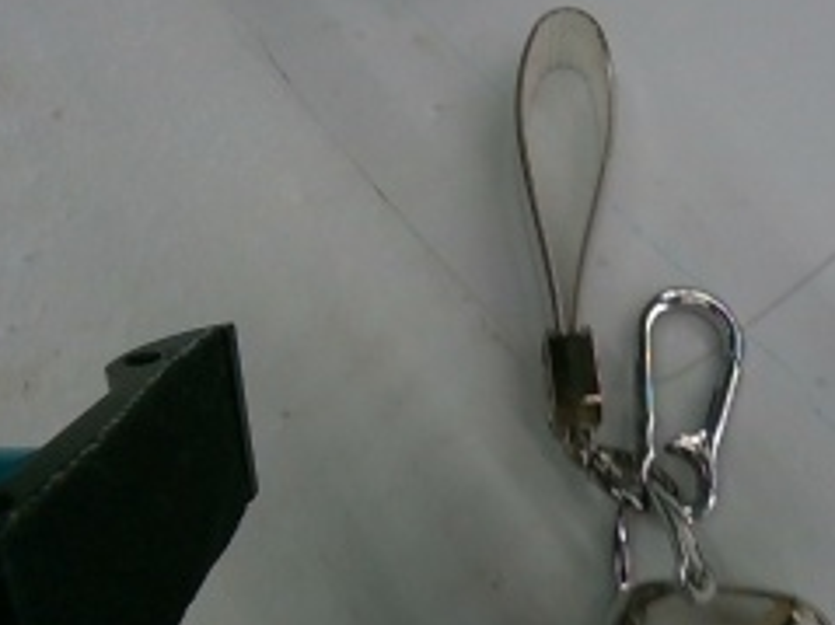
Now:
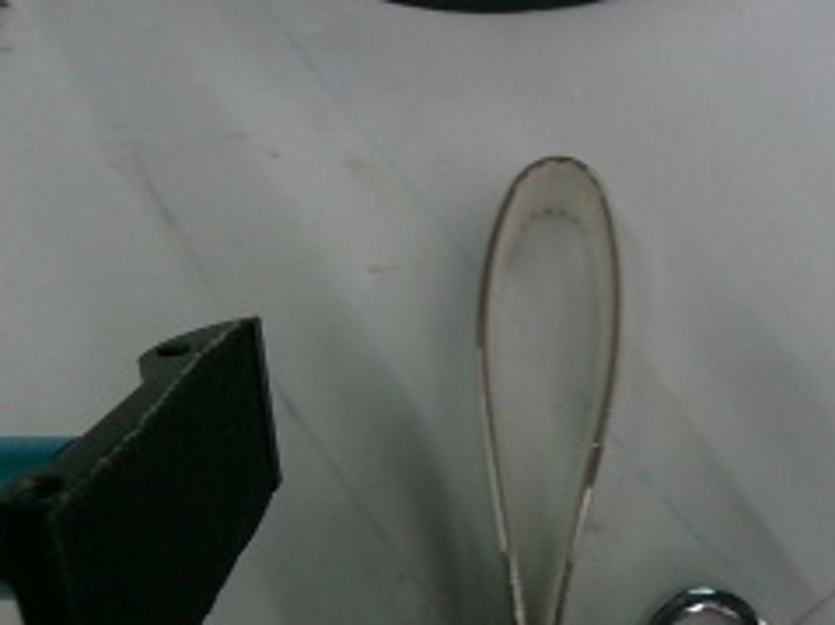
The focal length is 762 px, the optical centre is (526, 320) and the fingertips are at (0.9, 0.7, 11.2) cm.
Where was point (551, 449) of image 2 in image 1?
[569, 214]
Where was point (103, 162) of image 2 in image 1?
[237, 45]
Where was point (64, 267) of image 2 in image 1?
[213, 111]
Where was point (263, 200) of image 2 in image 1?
[354, 66]
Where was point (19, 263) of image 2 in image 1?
[180, 110]
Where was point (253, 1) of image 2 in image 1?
out of view
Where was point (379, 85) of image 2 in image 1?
out of view
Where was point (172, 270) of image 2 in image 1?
[291, 111]
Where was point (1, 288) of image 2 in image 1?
[168, 126]
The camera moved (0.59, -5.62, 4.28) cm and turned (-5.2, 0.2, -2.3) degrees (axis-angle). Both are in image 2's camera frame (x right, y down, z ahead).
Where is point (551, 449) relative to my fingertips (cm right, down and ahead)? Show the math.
In image 1: (569, 214)
Lens distortion: small
Without the rotation = (569, 214) rotated by (5.2, -0.2, 2.3) degrees = (573, 144)
Parallax in y = 144 - 449 = -305 px
Pixels from centre = 144 - 320 = -176 px
Depth = (focal length * move down - pixels from centre * move ahead) / parallax = (762 * (-5.62) - (-176) * 4.28) / (-305) = (-4282.44 - (-753.28)) / (-305) = -3529.16 / (-305) = 11.6 cm
Right of the camera = (x - centre x) * depth / focal length = (551 - 526) * 11.6 / 762 = 0.4 cm
Down from the camera = (y - centre y) * depth / focal length = (449 - 320) * 11.6 / 762 = 2.0 cm
From the fingertips = (right, down, depth) - fingertips = (0.4, 2.0, 11.6) - (0.9, 0.7, 11.2) = (-0.5, 1.3, 0.4) cm
Would the fingertips close on that exact spot? maybe
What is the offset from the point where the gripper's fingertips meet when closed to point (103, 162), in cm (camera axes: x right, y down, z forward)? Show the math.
In image 1: (237, 45)
Lens distortion: small
Without the rotation = (237, 45) rotated by (5.2, -0.2, 2.3) degrees = (236, -49)
Parallax in y = -49 - 162 = -211 px
Pixels from centre = -49 - 320 = -369 px
Depth = (focal length * move down - pixels from centre * move ahead) / parallax = (762 * (-5.62) - (-369) * 4.28) / (-211) = (-4282.44 - (-1579.32)) / (-211) = -2703.12 / (-211) = 12.8 cm
Right of the camera = (x - centre x) * depth / focal length = (103 - 526) * 12.8 / 762 = -7.1 cm
Down from the camera = (y - centre y) * depth / focal length = (162 - 320) * 12.8 / 762 = -2.7 cm
From the fingertips = (right, down, depth) - fingertips = (-7.1, -2.7, 12.8) - (0.9, 0.7, 11.2) = (-8.0, -3.4, 1.6) cm
Would the fingertips close on that exact spot? no
